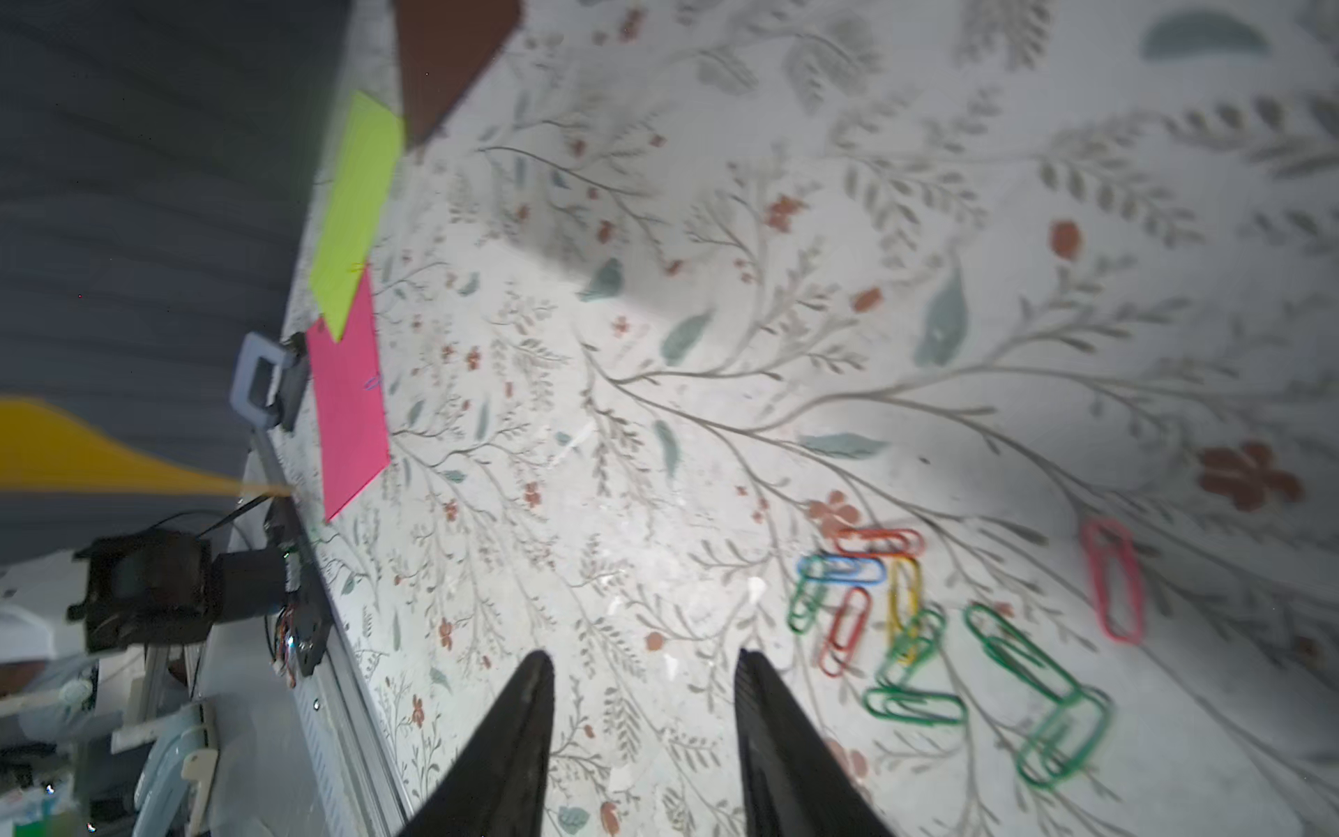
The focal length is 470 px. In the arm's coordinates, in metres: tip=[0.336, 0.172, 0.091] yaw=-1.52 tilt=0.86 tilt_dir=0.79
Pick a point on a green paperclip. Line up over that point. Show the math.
Green paperclip: pixel (811, 591)
Spot straight below the gripper: (802, 597)
Gap right in the picture ≈ 0.003 m
Gap up in the picture ≈ 0.003 m
Picture right, in the arm's axes = (cos(yaw), sin(yaw)) = (cos(-1.52), sin(-1.52)) = (0.051, -0.999)
Picture up, in the arm's axes = (-sin(yaw), cos(yaw)) = (0.999, 0.051)
Move = gap right × picture right + gap up × picture up = 0.003 × (0.051, -0.999) + 0.003 × (0.999, 0.051) = (0.003, -0.003) m
New position = tip + move = (0.336, 0.172) + (0.003, -0.003) = (0.339, 0.169) m
Distance to move = √(0.003² + (-0.003)²) = 0.004 m
Lined up before moving (within 0.02 m)? 0.004 < 0.02, so yes
